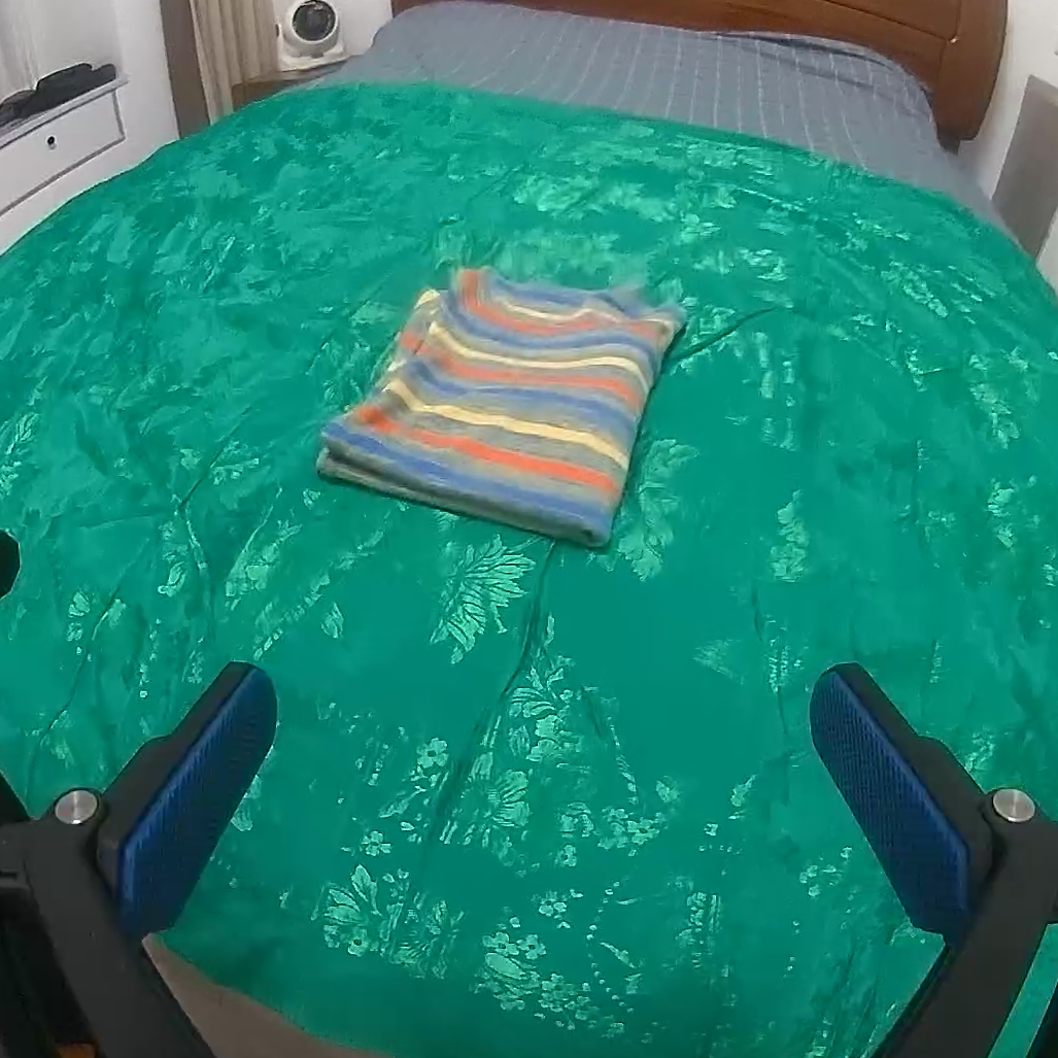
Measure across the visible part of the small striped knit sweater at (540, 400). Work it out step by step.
Real size ≈ 17.6 cm
Edge pixels: (391, 360), (637, 426)
Size in the image = √((637 - 391)² + (426 - 360)²) = 255 px
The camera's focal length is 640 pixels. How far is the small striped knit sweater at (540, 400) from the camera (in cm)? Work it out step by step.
Distance from the camera = focal length × real size / size in the image = 640 × 17.6 / 255 = 44.2 cm
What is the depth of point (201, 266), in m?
0.570
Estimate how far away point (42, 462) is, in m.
0.380
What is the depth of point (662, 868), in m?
0.237
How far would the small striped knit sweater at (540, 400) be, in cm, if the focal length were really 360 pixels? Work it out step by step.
Distance from the camera = focal length × real size / size in the image = 360 × 17.6 / 255 = 24.8 cm
